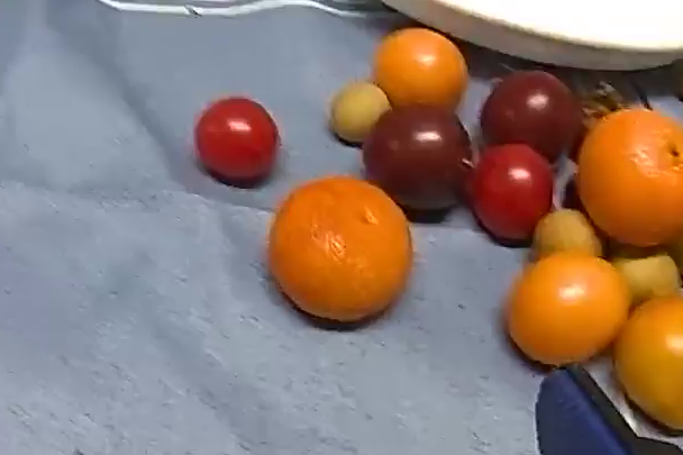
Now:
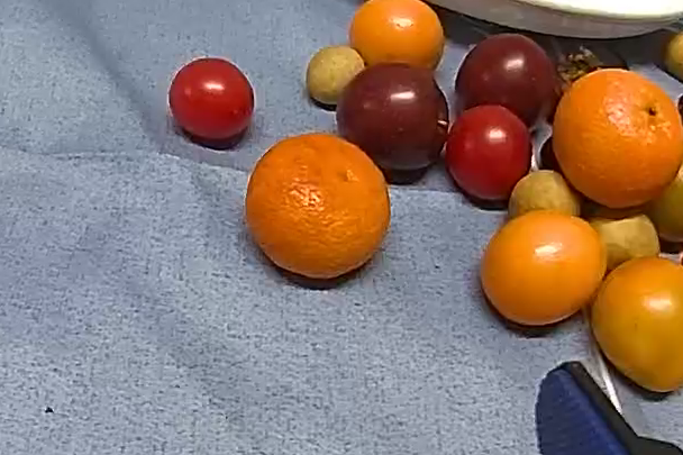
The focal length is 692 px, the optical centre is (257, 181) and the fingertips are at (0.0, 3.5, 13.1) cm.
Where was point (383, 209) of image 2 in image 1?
[406, 250]
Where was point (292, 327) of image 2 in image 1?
[320, 369]
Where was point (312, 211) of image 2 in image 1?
[336, 254]
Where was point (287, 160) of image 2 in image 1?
[311, 202]
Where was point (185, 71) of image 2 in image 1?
[210, 109]
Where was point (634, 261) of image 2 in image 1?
[656, 299]
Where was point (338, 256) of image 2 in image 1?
[361, 298]
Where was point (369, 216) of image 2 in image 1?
[391, 257]
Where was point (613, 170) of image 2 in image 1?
[637, 210]
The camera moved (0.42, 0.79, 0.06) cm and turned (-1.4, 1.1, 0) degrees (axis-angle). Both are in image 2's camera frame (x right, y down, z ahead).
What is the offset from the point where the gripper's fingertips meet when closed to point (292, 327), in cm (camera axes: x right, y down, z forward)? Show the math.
Same point in image 1: (320, 369)
Lens distortion: too large to triangulate
Estimated depth ~ 19.7 cm
Right of the camera = (x - centre x) * depth / focal length = (292 - 257) * 19.7 / 692 = 1.0 cm
Down from the camera = (y - centre y) * depth / focal length = (327 - 181) * 19.7 / 692 = 4.2 cm
From the fingertips = (right, down, depth) - fingertips = (1.0, 4.2, 19.7) - (0.0, 3.5, 13.1) = (1.0, 0.7, 6.6) cm
Would the fingertips close on that exact spot? no
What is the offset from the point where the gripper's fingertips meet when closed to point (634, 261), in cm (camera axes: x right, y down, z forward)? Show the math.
Same point in image 1: (656, 299)
Lens distortion: too large to triangulate
Estimated depth ~ 18.4 cm
Right of the camera ~ 11.3 cm
Down from the camera ~ 2.4 cm
From the fingertips = (right, down, depth) - fingertips = (11.3, 2.4, 18.4) - (0.0, 3.5, 13.1) = (11.3, -1.1, 5.3) cm
Would the fingertips close on that exact spot? no
